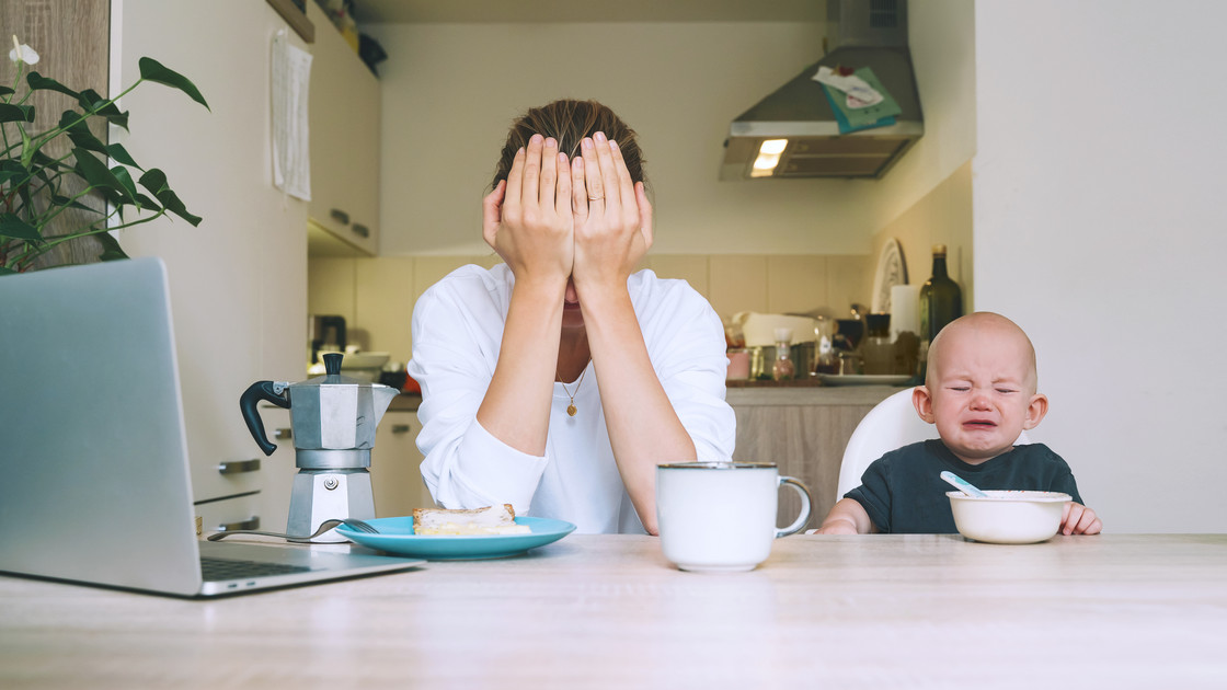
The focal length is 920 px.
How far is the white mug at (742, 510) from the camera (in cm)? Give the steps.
Endpoints: (656, 510), (811, 510)
Physical size ≈ 10.9 cm
Apparent size = 811 - 656 = 155 px
Depth = focal length · physical size / apparent size = 920 · 10.9 / 155 = 64.7 cm
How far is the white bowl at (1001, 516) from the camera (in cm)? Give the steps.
Endpoints: (949, 502), (1070, 502)
Physical size ≈ 10.8 cm
Apparent size = 1070 - 949 = 121 px
Depth = focal length · physical size / apparent size = 920 · 10.8 / 121 = 82.1 cm
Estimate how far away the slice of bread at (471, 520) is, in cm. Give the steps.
Endpoints: (413, 531), (530, 527)
Physical size ≈ 9.9 cm
Apparent size = √((530 - 413)² + (531 - 527)²) = 117 px
Depth = focal length · physical size / apparent size = 920 · 9.9 / 117 = 77.8 cm
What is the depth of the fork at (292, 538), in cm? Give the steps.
Endpoints: (211, 541), (372, 525)
Physical size ≈ 14.5 cm
Apparent size = √((372 - 211)² + (541 - 525)²) = 162 px
Depth = focal length · physical size / apparent size = 920 · 14.5 / 162 = 82.3 cm
